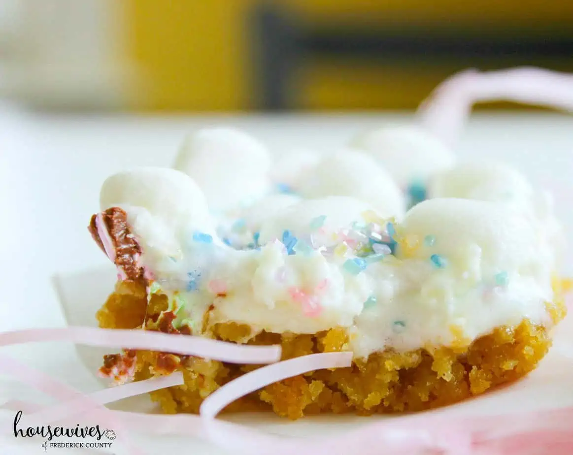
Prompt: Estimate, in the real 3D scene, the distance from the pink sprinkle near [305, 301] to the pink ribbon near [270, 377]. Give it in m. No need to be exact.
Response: 0.01

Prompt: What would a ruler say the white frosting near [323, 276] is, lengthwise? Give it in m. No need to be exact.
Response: 0.06

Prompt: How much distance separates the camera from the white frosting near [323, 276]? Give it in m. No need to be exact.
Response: 0.14

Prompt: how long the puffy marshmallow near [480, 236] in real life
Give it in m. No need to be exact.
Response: 0.02

